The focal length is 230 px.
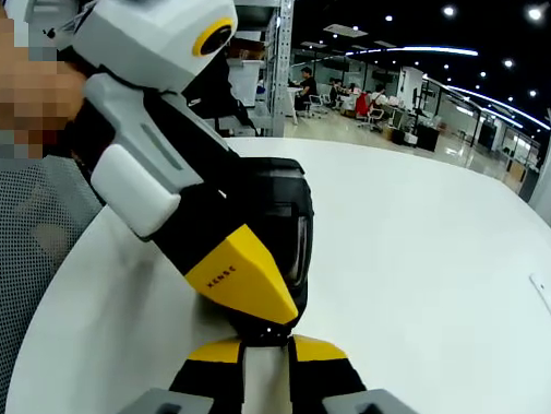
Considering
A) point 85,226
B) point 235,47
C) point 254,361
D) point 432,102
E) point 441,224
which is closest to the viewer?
point 254,361

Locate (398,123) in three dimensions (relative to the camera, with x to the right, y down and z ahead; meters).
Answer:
(2.420, -1.684, 3.898)

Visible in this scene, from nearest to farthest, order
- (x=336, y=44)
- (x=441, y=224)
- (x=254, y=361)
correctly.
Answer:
1. (x=254, y=361)
2. (x=441, y=224)
3. (x=336, y=44)

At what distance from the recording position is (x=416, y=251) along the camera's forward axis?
0.204 m

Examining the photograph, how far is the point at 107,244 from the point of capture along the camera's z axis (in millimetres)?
179

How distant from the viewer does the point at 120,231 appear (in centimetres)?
19.7

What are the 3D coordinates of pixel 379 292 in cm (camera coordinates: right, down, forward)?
(8.2, 6.5, 15.9)

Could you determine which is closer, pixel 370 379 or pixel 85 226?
pixel 370 379

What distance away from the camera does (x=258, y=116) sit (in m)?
1.007

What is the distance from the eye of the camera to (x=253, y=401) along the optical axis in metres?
0.089

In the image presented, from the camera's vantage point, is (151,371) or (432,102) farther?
(432,102)

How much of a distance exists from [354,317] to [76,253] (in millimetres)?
253

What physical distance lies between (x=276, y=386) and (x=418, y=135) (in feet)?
15.758

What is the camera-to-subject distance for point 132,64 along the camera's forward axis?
0.069m

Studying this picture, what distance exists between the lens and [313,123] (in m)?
4.046

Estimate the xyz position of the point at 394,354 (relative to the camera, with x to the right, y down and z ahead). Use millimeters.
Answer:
(79, 93, 113)

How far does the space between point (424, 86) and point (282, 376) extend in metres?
6.531

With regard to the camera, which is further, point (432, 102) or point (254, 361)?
point (432, 102)

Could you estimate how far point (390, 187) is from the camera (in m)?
0.330

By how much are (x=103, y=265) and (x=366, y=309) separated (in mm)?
218

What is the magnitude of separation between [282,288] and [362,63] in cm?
665.2

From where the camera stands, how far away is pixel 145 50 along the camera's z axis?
67 mm

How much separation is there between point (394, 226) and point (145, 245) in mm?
260
